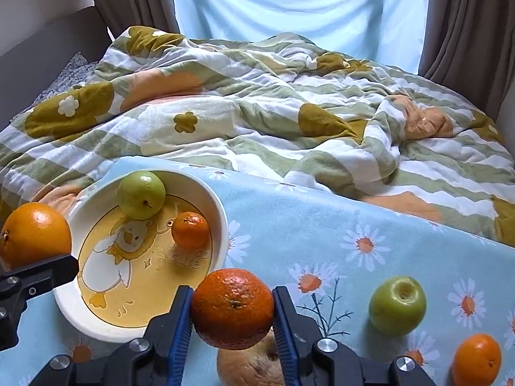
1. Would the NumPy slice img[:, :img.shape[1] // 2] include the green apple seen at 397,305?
no
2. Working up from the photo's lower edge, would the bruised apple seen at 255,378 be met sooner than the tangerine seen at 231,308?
yes
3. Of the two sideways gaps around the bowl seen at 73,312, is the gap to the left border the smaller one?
yes
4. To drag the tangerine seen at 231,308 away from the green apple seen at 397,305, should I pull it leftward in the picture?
yes
